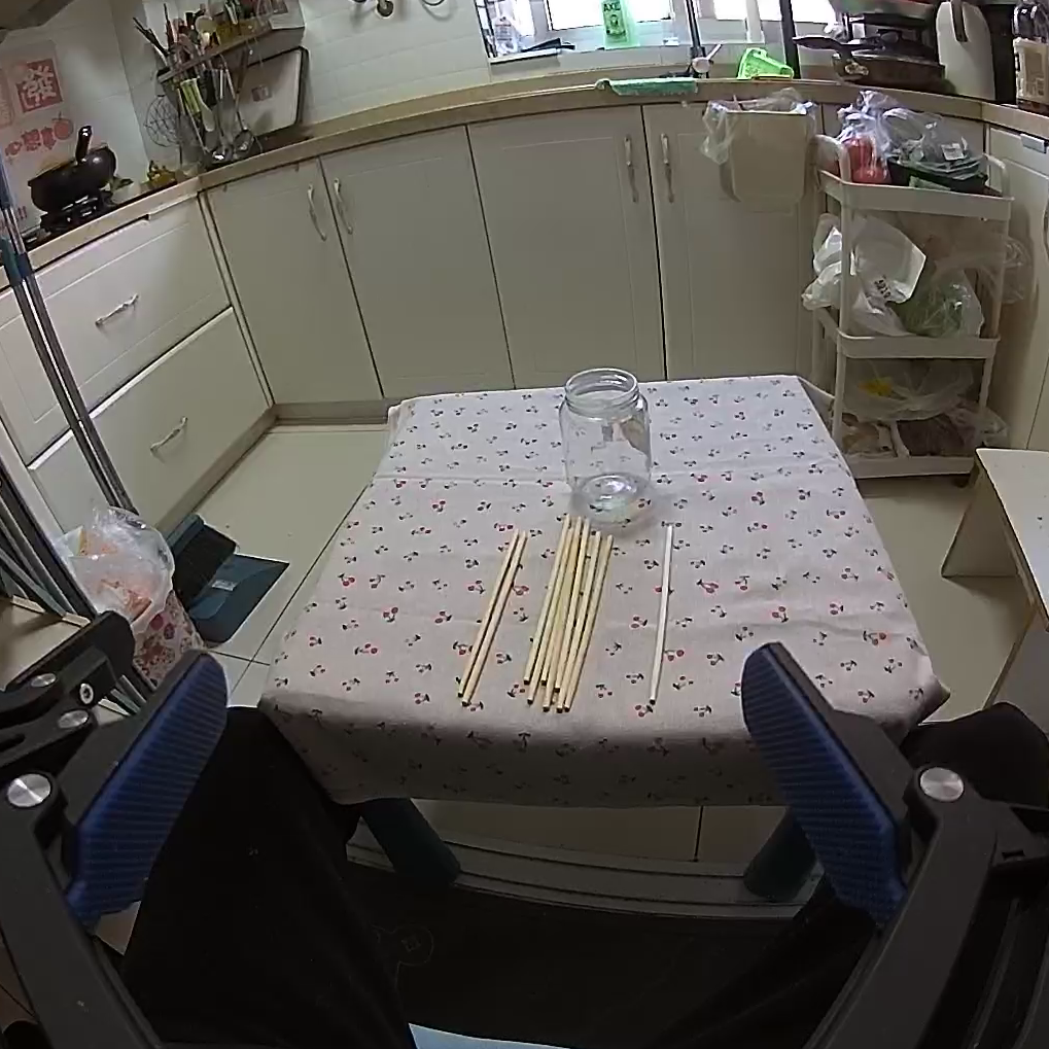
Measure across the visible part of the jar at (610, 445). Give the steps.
Real size ≈ 8.0 cm
Edge pixels: (563, 450), (650, 442)
Apparent size = √((650 − 563)² + (450 − 442)²) = 87 px
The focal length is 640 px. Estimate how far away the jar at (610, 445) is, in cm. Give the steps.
Depth = focal length × real size ÷ apparent size = 640 × 8.0 ÷ 87 = 58.9 cm
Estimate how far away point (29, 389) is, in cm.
102.1
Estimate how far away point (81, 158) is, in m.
1.199
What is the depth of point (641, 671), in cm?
43.4
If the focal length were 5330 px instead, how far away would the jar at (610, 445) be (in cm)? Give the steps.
Depth = focal length × real size ÷ apparent size = 5330 × 8.0 ÷ 87 = 490.1 cm
